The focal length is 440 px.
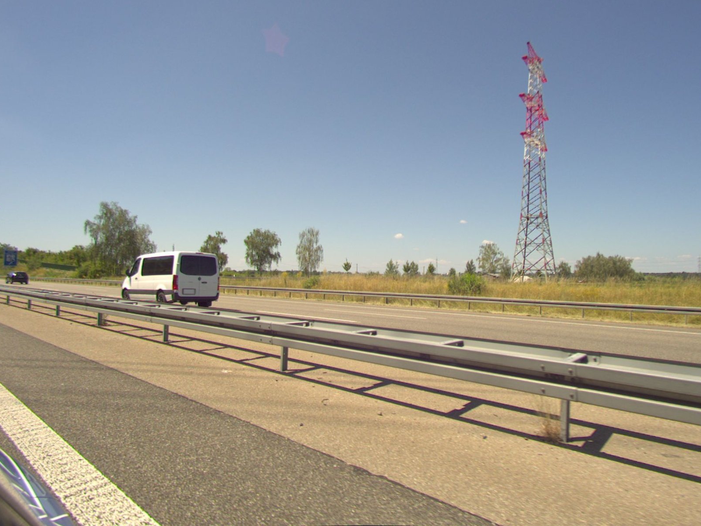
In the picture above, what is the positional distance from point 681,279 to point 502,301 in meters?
8.80

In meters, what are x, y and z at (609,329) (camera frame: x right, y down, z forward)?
(9.04, 2.26, 14.87)

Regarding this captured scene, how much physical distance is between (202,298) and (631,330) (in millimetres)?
15119

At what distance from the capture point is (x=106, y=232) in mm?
81688

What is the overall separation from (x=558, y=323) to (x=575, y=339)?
6.35m

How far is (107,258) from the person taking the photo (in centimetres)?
8163

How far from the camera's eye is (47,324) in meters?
12.6

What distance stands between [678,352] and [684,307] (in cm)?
1328

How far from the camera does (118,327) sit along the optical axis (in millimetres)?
12101

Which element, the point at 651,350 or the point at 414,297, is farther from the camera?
the point at 414,297

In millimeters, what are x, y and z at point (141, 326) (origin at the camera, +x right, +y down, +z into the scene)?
(-5723, 1696, 12314)

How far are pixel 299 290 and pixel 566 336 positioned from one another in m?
28.4

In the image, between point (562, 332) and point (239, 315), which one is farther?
point (239, 315)

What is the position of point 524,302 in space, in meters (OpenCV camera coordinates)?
(8.81, 1.95, 21.72)

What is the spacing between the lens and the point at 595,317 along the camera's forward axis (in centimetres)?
2115

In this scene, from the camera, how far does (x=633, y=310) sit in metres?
18.4

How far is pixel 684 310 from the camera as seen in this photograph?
17216 mm

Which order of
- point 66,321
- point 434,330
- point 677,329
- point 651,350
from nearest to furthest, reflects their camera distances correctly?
point 651,350
point 434,330
point 66,321
point 677,329

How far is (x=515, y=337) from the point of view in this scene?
1140 cm

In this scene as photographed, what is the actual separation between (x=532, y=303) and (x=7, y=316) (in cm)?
2139

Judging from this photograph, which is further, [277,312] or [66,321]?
[277,312]

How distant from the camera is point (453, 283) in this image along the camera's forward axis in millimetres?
28741

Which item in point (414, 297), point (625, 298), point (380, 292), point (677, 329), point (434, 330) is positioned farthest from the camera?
point (380, 292)
